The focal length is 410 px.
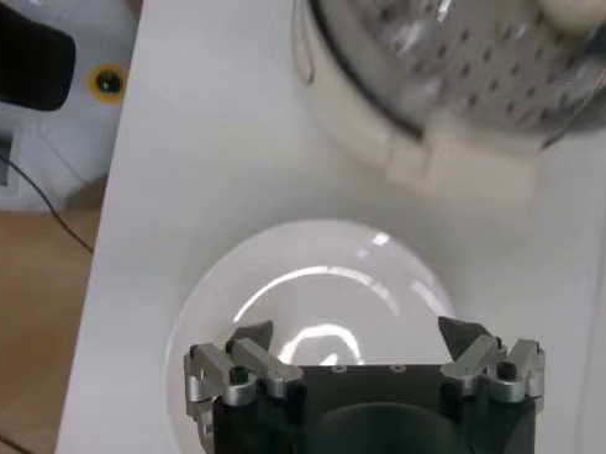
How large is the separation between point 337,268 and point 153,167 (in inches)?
8.40

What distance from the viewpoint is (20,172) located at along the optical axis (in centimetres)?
90.4

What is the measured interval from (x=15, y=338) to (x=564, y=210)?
4.212 feet

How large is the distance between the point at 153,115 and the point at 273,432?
370 millimetres

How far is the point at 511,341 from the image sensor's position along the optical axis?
0.469m

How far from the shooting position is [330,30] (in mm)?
291

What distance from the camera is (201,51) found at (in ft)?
1.421

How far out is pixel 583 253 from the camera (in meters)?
0.487

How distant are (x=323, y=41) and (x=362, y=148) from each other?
0.449 feet

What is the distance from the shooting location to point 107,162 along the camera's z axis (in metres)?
0.948

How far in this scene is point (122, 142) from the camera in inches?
16.55

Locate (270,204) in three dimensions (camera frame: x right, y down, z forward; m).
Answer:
(-0.033, -0.024, 0.437)

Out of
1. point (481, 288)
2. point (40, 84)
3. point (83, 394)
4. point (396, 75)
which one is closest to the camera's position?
point (396, 75)

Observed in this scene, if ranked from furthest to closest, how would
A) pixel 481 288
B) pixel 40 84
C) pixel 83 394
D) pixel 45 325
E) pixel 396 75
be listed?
pixel 45 325, pixel 40 84, pixel 481 288, pixel 83 394, pixel 396 75

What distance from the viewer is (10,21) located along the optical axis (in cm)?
80.9

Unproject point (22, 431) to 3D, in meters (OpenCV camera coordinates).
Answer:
(-0.727, 0.533, 1.112)

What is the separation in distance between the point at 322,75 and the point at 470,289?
29.6 cm

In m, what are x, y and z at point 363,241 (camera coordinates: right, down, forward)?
(0.064, 0.015, 0.423)

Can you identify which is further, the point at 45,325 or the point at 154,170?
the point at 45,325

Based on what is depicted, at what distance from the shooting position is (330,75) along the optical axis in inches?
12.80

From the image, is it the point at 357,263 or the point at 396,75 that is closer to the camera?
the point at 396,75

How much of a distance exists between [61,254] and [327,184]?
0.961 m

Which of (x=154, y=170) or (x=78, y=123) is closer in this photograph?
(x=154, y=170)
